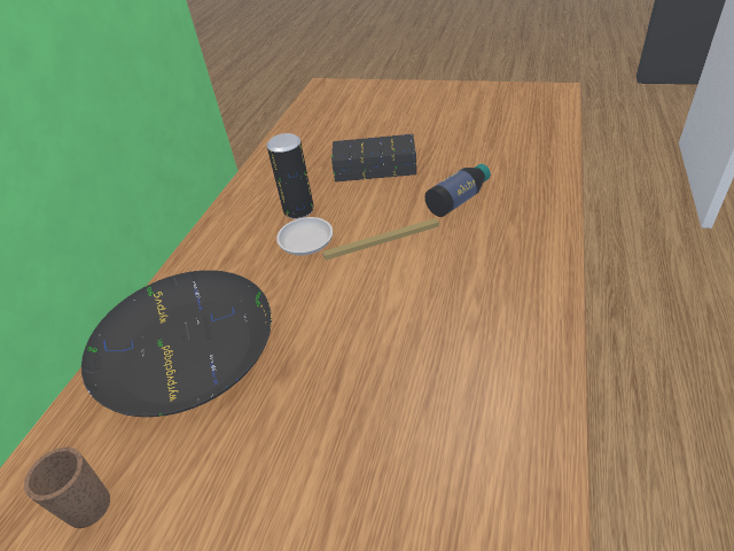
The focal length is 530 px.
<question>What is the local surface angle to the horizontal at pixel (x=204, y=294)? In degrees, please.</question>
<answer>~30 deg</answer>
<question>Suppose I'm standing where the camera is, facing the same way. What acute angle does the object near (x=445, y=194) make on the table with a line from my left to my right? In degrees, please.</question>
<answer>~42 deg</answer>
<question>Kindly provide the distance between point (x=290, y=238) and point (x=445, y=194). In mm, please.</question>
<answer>~255 mm</answer>
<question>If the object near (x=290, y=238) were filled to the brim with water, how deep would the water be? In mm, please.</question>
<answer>~11 mm</answer>
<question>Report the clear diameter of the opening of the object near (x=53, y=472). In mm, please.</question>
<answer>~44 mm</answer>
